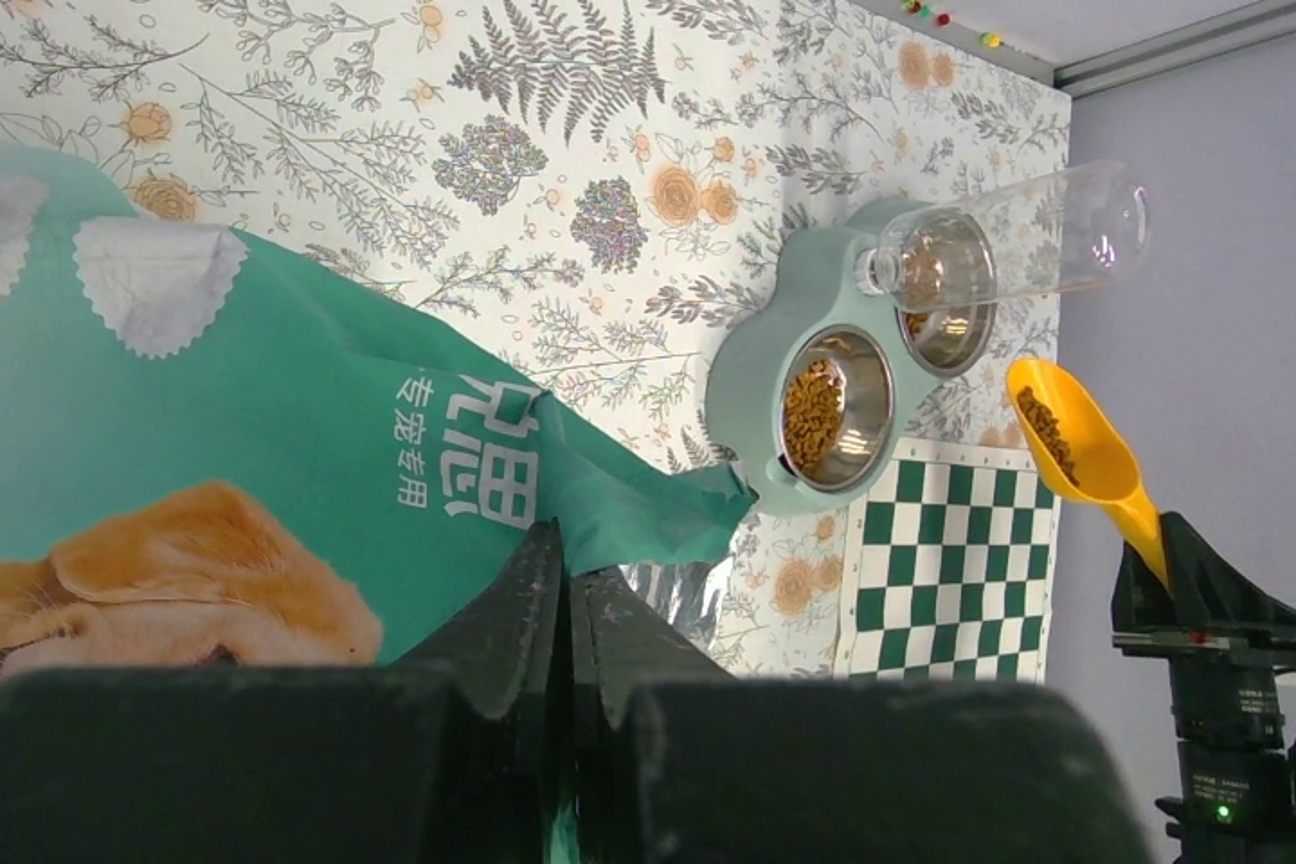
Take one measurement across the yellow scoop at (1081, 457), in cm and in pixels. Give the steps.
True size ≈ 17.9 cm
Edges: (1011, 364), (1166, 570)
Size in pixels = √((1166 − 1011)² + (570 − 364)²) = 258 px
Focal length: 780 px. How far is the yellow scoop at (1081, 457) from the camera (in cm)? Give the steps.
Distance = focal length × true size ÷ size in pixels = 780 × 17.9 ÷ 258 = 54.1 cm
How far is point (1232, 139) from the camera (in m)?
0.700
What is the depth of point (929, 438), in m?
0.693
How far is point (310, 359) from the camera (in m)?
0.163
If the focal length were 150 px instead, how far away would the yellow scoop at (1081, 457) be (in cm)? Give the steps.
Distance = focal length × true size ÷ size in pixels = 150 × 17.9 ÷ 258 = 10.4 cm
